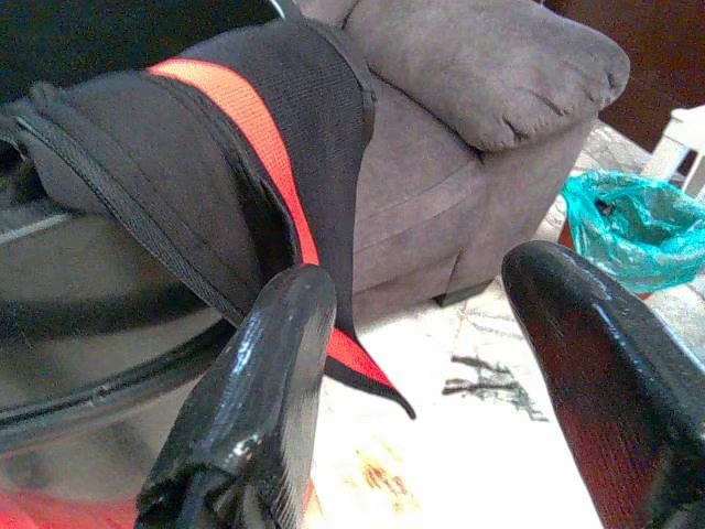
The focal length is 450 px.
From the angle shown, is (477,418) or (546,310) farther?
(477,418)

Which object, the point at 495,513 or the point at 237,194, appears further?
the point at 495,513

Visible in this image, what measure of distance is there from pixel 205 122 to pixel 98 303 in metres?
0.060

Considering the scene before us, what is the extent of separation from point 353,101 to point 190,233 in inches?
3.92

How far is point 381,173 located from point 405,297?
0.319 meters

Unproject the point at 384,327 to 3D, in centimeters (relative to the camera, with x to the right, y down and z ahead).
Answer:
(6.6, 14.4, 93.2)

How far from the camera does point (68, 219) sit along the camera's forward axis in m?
0.106

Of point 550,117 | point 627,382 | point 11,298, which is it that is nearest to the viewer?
point 627,382

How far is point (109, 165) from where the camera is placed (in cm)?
10.2

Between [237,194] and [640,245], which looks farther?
[640,245]

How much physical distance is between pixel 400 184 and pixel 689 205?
66.2 centimetres

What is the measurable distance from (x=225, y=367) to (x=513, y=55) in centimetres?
77.7

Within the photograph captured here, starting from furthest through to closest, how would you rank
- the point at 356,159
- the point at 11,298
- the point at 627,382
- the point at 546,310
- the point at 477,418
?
the point at 477,418
the point at 356,159
the point at 11,298
the point at 546,310
the point at 627,382

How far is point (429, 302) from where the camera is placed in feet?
3.232

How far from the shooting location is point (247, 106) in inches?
5.02

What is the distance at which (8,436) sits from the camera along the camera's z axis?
0.425 feet

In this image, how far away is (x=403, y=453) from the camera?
764mm

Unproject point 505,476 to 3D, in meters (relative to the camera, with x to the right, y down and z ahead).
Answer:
(0.256, 0.367, 0.744)

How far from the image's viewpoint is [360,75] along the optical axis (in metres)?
0.188

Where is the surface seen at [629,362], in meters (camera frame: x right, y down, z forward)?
(0.039, 0.015, 0.062)

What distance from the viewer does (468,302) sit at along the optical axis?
0.992m

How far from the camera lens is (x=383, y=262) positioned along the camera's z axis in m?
0.737

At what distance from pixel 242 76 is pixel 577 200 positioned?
2.971ft
